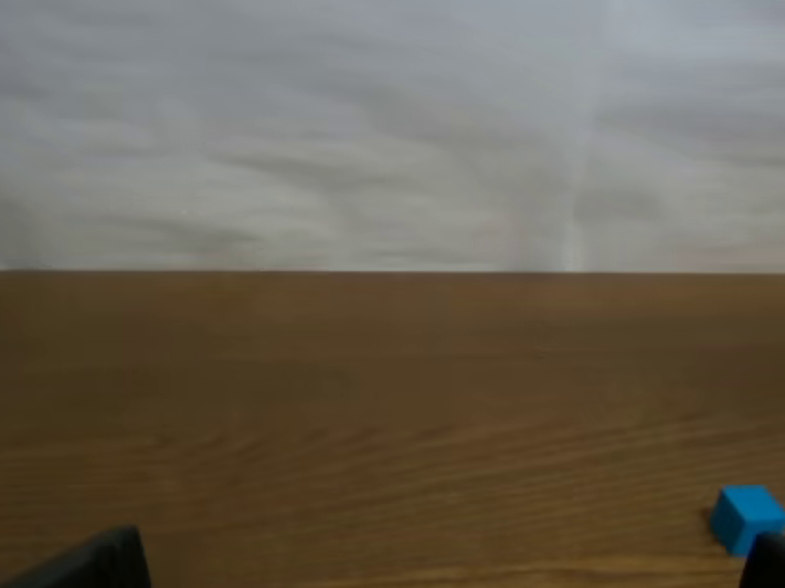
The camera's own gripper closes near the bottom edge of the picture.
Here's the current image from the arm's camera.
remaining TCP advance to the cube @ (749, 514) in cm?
Around 20 centimeters

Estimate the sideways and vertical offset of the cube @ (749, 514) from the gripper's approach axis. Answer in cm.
Right: 16 centimeters, down: 16 centimeters

